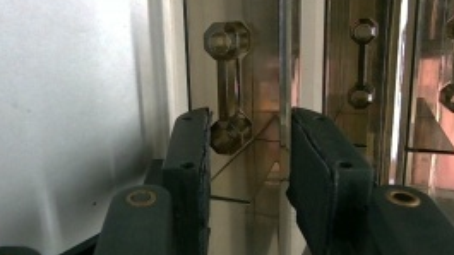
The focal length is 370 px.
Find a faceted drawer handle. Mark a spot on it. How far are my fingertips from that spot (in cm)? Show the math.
Where the fingertips would meet: pixel (247, 142), depth ~ 11.2 cm
Faceted drawer handle: pixel (228, 33), depth ~ 9.2 cm
Forward = object depth - fingertip depth = 9.2 - 11.2 = -2.0 cm
Right of the fingertips ~ -0.6 cm
Down from the fingertips ~ -2.9 cm
Straight-line distance = sqrt(forward**2 + right**2 + down**2) = sqrt((-2.0)**2 + (-0.6)**2 + (-2.9)**2) = 3.6 cm
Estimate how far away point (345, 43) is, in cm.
14.7
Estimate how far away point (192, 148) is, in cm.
7.8
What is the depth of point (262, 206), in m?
0.10
